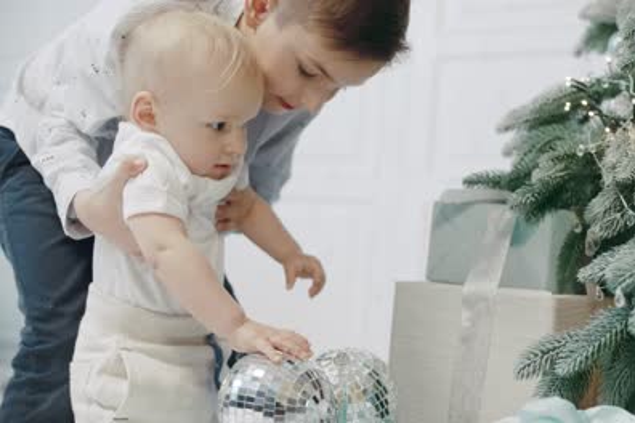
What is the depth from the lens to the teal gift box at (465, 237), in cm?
221.1
